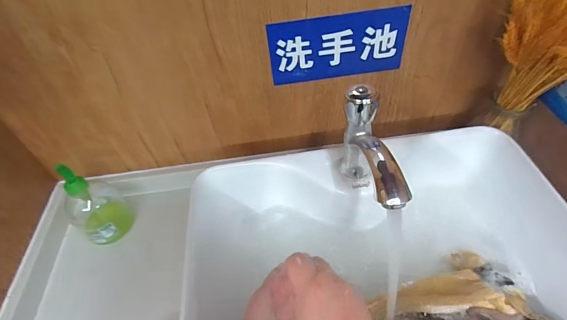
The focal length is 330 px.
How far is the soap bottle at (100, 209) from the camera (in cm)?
54.9
